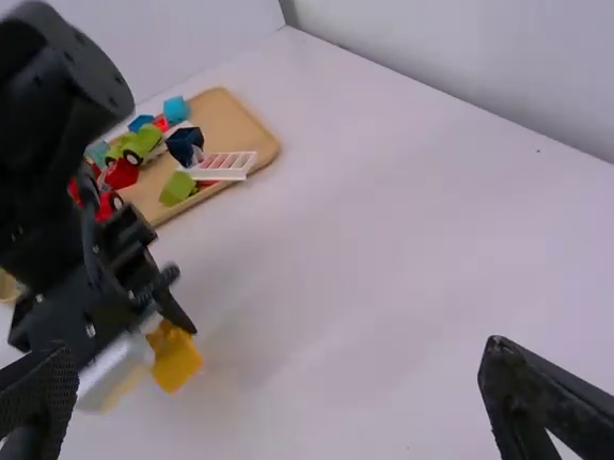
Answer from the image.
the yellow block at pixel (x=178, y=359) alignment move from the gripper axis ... left by 66 millimeters and down by 143 millimeters
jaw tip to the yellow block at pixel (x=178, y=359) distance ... 211 millimeters
